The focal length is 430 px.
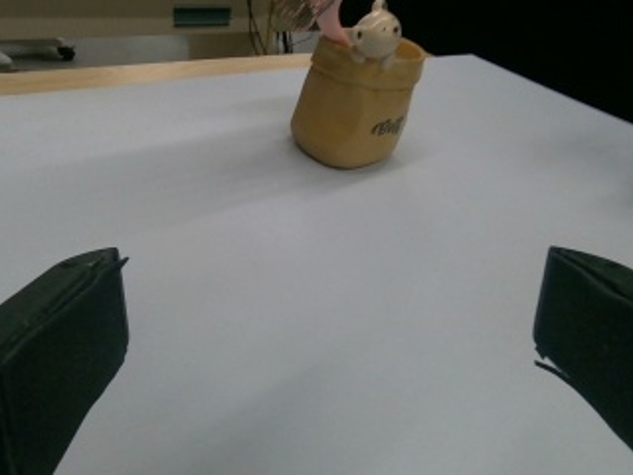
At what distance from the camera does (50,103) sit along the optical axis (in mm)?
297

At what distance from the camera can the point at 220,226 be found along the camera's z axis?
0.762ft

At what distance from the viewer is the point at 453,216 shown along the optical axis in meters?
0.291

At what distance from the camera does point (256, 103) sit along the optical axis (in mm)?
369

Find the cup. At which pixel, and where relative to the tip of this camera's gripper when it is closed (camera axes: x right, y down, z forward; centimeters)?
(357,99), offset (2.4, -9.5, 16.3)

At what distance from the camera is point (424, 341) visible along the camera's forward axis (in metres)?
0.201

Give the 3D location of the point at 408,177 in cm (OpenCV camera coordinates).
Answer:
(6.7, -4.4, 32.1)

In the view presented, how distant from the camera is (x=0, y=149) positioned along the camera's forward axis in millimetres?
244

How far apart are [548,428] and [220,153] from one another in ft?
0.781

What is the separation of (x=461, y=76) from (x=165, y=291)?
50.5 centimetres

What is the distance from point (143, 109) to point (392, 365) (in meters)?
0.261

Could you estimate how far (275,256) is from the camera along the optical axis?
0.223 meters

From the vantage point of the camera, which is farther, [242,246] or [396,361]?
[242,246]

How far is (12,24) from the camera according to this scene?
43.49 inches

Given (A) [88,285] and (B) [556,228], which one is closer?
(A) [88,285]

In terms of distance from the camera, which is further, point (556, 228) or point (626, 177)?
point (626, 177)

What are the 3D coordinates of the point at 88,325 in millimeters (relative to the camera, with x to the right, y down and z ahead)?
(-40, 15, 72)

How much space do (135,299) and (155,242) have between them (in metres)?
0.039
